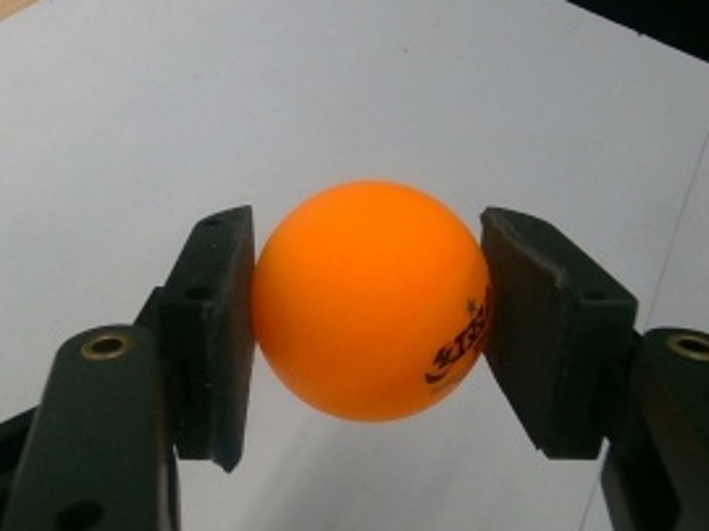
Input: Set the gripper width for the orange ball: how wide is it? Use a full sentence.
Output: A grasp on the orange ball requires a jaw opening of about 0.037 metres.
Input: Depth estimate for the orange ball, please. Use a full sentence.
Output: The orange ball lies at roughly 0.078 metres from the camera.
